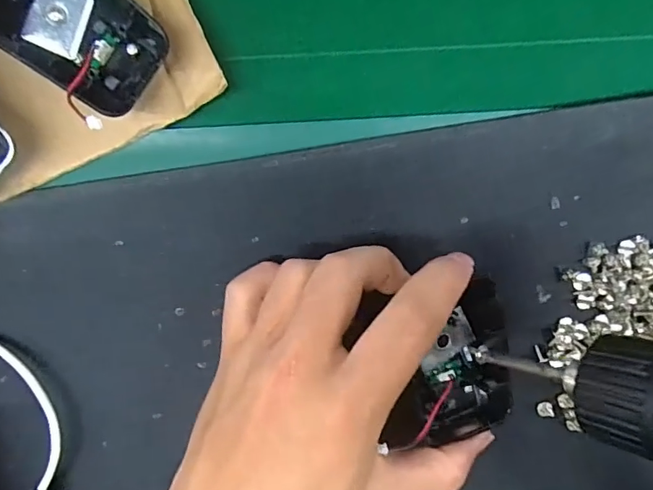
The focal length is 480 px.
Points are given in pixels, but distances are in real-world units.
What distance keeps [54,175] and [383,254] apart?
15.1 cm

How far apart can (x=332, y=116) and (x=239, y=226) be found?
0.07 meters

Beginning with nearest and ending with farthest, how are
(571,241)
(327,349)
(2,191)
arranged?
(327,349), (2,191), (571,241)

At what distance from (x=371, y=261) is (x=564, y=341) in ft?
0.35

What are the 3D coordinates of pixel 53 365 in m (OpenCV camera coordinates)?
(-0.130, 0.057, 0.222)

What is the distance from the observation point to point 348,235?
22.3 cm

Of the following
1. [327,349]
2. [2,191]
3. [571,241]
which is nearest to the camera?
[327,349]

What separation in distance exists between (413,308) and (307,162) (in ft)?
0.29

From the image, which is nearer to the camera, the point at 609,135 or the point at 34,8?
the point at 34,8

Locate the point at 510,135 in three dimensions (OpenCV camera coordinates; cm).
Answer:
(8.3, -4.9, 22.5)

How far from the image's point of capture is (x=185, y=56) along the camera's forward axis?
0.21m

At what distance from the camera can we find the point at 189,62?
213 millimetres

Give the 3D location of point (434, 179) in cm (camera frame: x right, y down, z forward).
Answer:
(4.9, -2.9, 22.4)

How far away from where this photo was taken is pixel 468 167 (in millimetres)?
225

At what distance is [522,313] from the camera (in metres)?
0.23

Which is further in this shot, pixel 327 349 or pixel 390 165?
pixel 390 165

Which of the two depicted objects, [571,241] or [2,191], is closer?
[2,191]

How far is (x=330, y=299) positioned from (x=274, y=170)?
0.232 ft

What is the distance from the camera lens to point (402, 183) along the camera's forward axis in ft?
0.73

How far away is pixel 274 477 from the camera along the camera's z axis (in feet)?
0.54

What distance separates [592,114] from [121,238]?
0.22m

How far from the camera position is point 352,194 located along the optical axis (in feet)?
0.73

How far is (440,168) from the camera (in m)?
0.22
